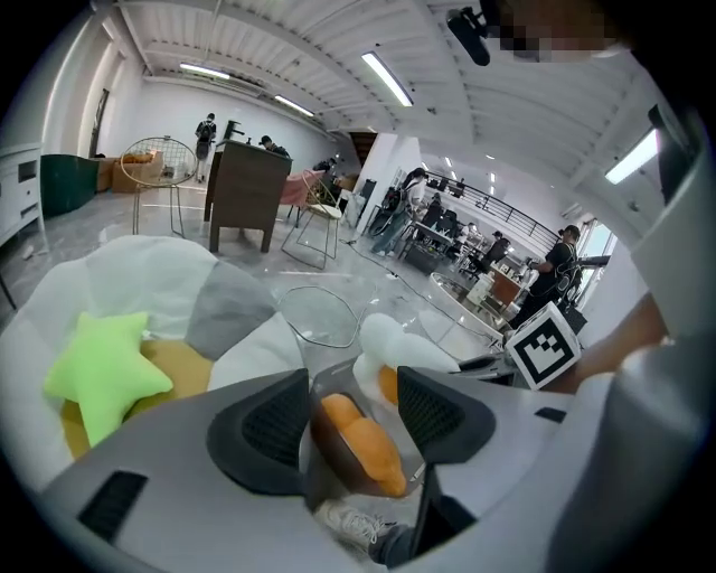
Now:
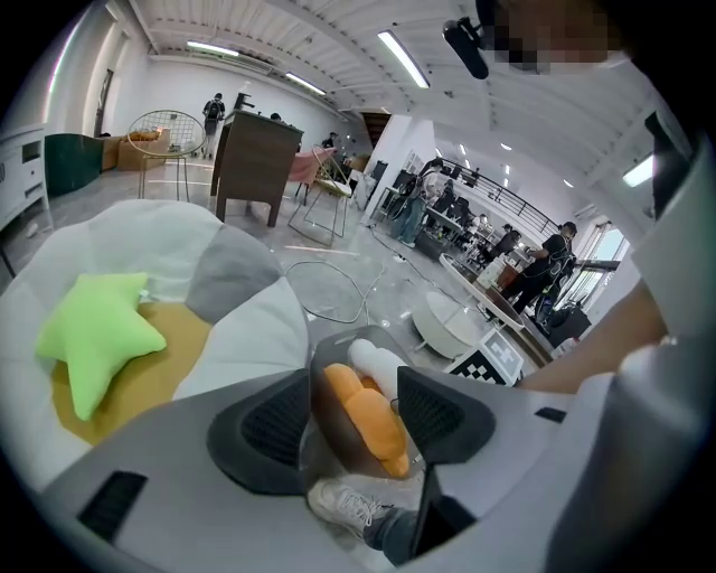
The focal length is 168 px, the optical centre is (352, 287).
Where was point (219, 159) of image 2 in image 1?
[212, 187]
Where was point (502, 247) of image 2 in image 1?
[493, 255]
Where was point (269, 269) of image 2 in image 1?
[264, 305]
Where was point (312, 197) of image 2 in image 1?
[304, 217]
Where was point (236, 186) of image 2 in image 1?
[229, 214]
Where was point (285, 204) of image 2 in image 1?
[278, 226]
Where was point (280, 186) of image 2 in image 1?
[272, 212]
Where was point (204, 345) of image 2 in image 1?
[207, 383]
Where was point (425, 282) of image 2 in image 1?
[418, 298]
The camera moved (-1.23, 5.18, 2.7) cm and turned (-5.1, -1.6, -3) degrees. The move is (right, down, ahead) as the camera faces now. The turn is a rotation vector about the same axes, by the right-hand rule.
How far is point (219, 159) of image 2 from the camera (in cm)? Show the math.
Same point in image 1: (212, 187)
Lens distortion: too large to triangulate
Estimated depth ≈ 107.5 cm
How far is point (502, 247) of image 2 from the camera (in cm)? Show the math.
Same point in image 1: (493, 255)
Lens distortion: too large to triangulate
Estimated depth ≈ 273.1 cm
